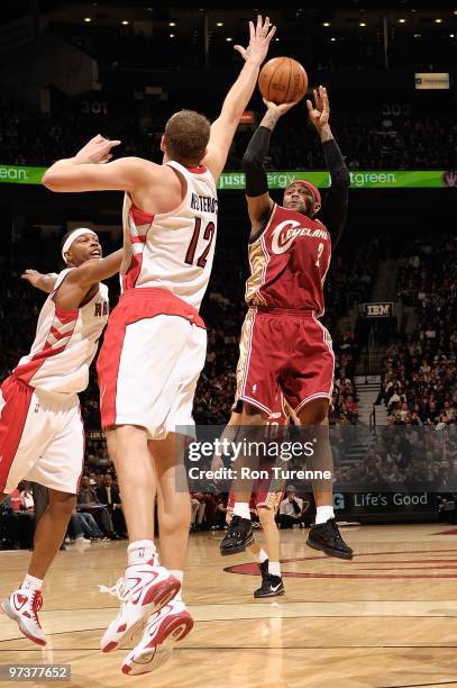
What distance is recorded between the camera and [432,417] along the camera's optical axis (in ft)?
70.7

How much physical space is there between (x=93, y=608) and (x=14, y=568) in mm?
4633

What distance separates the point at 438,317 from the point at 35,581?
22489 mm

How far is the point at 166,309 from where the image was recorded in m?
4.33

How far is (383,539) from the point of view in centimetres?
1534

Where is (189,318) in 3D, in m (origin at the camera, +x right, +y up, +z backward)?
(-0.17, 0.11, -4.41)

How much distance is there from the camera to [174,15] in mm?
34875

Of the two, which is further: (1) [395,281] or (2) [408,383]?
(1) [395,281]

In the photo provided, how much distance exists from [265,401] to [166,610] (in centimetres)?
290

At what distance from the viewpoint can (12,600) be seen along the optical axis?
5.76 m

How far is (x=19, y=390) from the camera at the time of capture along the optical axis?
612 cm

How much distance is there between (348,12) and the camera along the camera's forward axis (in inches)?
1388

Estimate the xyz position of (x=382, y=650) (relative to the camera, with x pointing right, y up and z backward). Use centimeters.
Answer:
(83, -164, -539)

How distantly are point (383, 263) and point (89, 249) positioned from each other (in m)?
27.2

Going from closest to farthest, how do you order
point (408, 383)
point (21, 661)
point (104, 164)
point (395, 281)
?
point (104, 164) → point (21, 661) → point (408, 383) → point (395, 281)

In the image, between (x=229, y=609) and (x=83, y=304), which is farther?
(x=229, y=609)

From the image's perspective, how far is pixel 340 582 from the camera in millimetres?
9086

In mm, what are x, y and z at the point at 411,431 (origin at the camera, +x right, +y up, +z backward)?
(3648, -1735, -20000)

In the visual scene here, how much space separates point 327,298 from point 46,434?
24527 mm

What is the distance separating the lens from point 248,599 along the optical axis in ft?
26.1

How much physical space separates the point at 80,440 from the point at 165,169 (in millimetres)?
2438

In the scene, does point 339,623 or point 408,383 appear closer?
point 339,623

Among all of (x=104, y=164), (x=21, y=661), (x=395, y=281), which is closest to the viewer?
(x=104, y=164)
